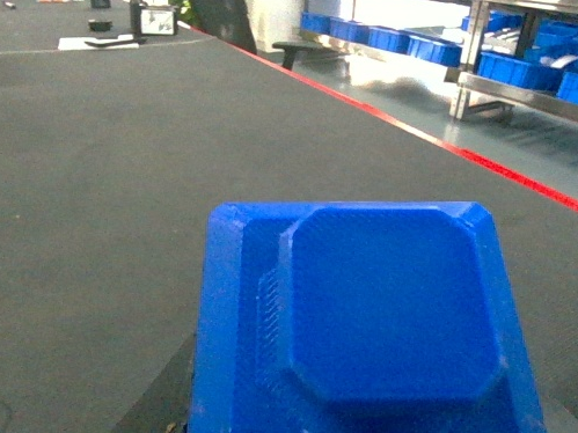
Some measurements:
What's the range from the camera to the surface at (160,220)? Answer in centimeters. approximately 54.7 cm
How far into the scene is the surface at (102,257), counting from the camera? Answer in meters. approximately 0.479 m
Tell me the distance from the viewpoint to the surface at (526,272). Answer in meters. approximately 0.483 m
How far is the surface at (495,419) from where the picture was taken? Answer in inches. approximately 2.5 in
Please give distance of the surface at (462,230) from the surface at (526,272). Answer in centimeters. approximately 47.5 cm
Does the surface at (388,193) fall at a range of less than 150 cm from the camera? yes
